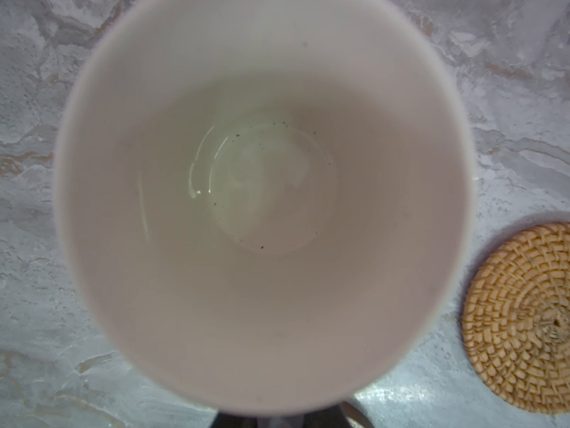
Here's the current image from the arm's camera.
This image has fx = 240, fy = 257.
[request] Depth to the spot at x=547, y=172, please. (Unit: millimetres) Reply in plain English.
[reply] Somewhere near 144 mm.
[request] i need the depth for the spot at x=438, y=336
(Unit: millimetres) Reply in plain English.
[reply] It's 149 mm away.
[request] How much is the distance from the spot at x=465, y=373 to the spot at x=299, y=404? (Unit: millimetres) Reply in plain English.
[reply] It comes to 149 mm.
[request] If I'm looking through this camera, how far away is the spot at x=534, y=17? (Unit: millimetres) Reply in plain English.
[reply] 137 mm.
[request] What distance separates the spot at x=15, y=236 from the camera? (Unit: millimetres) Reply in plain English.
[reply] The camera is 141 mm from the spot at x=15, y=236.
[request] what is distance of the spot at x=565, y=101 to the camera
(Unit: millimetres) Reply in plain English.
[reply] Close to 141 mm.
